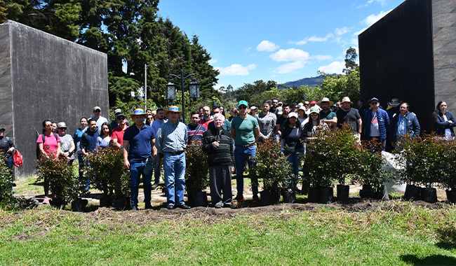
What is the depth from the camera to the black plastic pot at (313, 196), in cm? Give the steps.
Edges: (313, 187), (313, 202)
Actual span across the line of sight ≈ 28.7 cm
Span in pixels = 202 - 187 = 15 px
Focal length ≈ 350 px
Distance from the camera = focal length * actual span / span in pixels = 350 * 28.7 / 15 = 669.7 cm
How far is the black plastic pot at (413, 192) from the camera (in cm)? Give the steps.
Edges: (404, 194), (420, 194)
Actual span across the line of sight ≈ 30.0 cm
Span in pixels = 420 - 404 = 16 px
Distance from the camera = focal length * actual span / span in pixels = 350 * 30.0 / 16 = 656.2 cm
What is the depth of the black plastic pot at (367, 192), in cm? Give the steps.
Edges: (359, 192), (373, 192)
Actual span across the line of sight ≈ 26.4 cm
Span in pixels = 373 - 359 = 14 px
Distance from the camera = focal length * actual span / span in pixels = 350 * 26.4 / 14 = 660.0 cm
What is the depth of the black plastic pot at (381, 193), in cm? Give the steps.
Edges: (374, 196), (388, 196)
Actual span across the line of sight ≈ 26.2 cm
Span in pixels = 388 - 374 = 14 px
Distance from the camera = focal length * actual span / span in pixels = 350 * 26.2 / 14 = 655.0 cm
